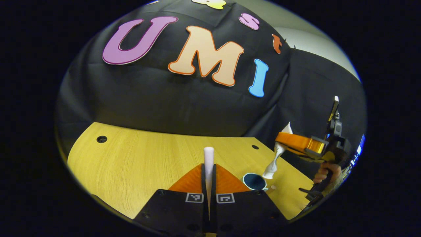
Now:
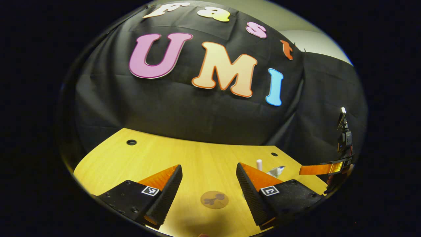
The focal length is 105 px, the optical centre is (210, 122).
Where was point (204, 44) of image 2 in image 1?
[188, 27]
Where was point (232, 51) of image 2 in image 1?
[219, 37]
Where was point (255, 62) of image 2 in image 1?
[242, 50]
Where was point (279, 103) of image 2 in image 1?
[261, 94]
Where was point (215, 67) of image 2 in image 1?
[197, 51]
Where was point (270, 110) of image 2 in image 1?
[251, 101]
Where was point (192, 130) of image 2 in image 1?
[167, 121]
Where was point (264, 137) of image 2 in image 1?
[243, 129]
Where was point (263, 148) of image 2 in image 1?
[243, 140]
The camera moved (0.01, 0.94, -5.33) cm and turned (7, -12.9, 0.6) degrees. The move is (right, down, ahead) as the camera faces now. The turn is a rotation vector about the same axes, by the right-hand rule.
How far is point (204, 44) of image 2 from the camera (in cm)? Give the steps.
Same point in image 1: (188, 27)
Lens distortion: too large to triangulate
Estimated depth ≈ 39.1 cm
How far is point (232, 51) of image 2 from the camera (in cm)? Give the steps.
Same point in image 1: (219, 37)
Lens distortion: too large to triangulate
Estimated depth ≈ 44.4 cm
